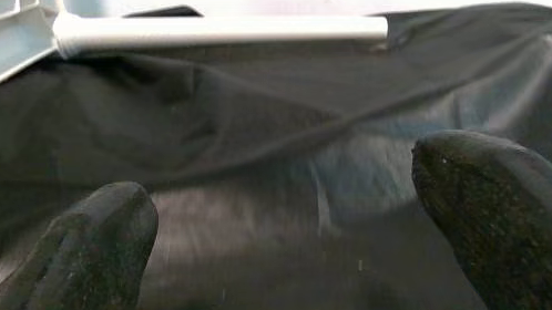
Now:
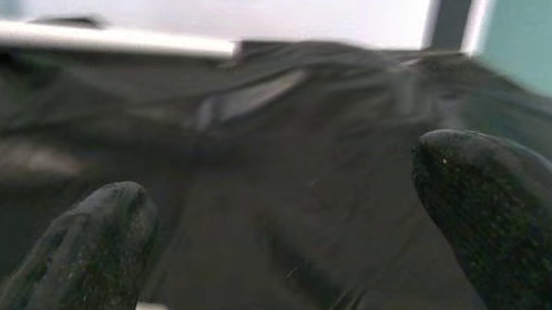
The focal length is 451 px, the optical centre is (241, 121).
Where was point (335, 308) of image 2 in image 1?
out of view
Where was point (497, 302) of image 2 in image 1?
on the gripper
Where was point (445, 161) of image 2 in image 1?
on the gripper
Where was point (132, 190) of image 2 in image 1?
on the gripper
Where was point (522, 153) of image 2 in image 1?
on the gripper
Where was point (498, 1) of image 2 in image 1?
out of view
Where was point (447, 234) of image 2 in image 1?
on the gripper
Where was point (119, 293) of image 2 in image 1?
on the gripper
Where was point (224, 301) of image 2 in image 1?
out of view
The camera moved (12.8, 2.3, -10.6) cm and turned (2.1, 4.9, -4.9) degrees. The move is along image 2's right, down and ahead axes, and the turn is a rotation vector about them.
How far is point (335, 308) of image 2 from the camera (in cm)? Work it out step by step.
Same point in image 1: out of view, so can't triangulate
Estimated depth ≈ 22.0 cm
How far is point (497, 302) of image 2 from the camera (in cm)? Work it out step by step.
Same point in image 1: it moves with the camera, so can't triangulate
Estimated depth ≈ 7.4 cm
